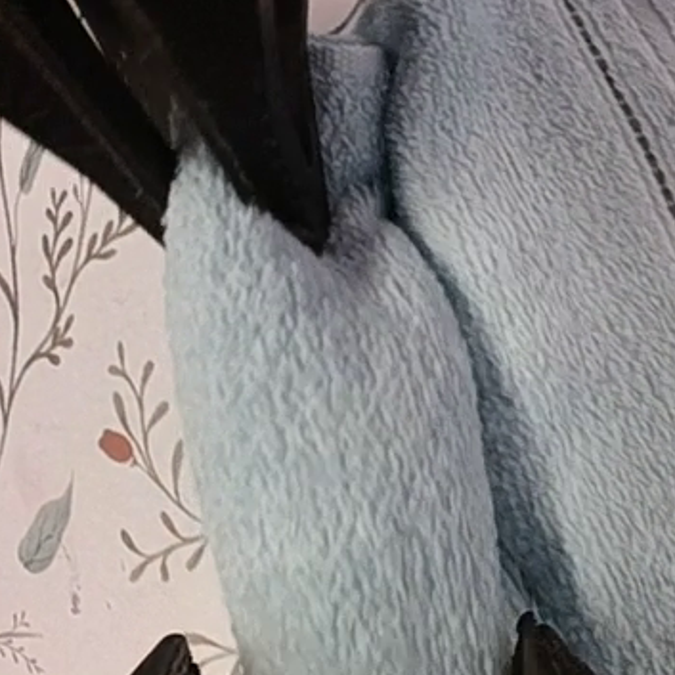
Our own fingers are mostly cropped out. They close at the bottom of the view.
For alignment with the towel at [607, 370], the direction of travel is right.
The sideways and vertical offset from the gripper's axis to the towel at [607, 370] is 4.5 centimeters right and 3.4 centimeters up.
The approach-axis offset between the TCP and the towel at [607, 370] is 3.4 centimeters.
